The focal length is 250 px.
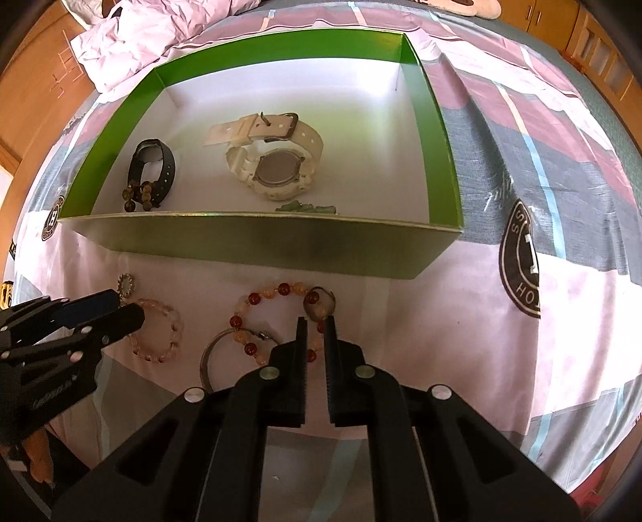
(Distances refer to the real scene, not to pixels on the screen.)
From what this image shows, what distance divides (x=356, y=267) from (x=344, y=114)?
0.15 meters

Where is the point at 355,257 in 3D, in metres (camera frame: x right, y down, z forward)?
(0.019, -0.002, 0.121)

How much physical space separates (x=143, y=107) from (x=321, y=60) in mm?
199

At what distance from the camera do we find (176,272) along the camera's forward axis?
16.5cm

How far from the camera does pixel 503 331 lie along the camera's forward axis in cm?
12.9

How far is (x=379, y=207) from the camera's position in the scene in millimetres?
164

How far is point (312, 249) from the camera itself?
11.7 cm

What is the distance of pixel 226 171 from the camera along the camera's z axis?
19.0 centimetres

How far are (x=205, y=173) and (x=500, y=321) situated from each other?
260 mm

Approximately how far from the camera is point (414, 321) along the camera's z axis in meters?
0.14

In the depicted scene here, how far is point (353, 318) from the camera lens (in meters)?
0.14

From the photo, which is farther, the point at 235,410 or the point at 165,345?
the point at 165,345

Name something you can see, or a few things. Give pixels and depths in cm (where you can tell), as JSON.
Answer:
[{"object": "silver bangle", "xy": [205, 357]}, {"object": "white watch", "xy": [273, 161], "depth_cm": 16.6}, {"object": "black watch", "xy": [153, 161], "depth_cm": 20.1}, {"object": "green box", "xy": [261, 241], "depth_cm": 11.5}, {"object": "red-and-cream bead bracelet", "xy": [257, 297]}]

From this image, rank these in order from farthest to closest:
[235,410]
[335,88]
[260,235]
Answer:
[335,88] → [260,235] → [235,410]

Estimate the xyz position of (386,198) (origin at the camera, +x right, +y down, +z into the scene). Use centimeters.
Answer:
(4.9, -4.5, 16.6)

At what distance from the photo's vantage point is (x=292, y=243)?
11.2cm

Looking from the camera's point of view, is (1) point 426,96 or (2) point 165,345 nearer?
(1) point 426,96

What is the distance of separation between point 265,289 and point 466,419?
132 mm
